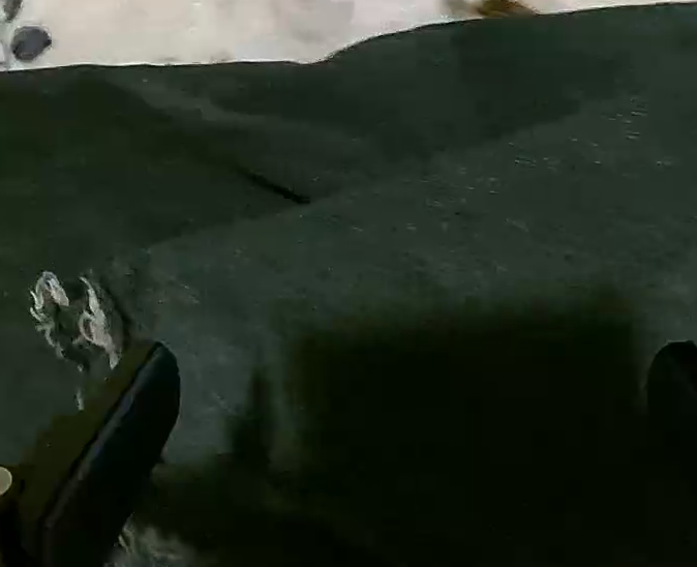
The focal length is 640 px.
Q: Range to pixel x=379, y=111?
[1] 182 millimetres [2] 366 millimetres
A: 1
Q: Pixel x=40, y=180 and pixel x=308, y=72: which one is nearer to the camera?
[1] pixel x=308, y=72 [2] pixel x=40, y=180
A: 1
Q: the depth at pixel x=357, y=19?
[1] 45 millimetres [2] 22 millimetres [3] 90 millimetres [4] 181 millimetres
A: 4
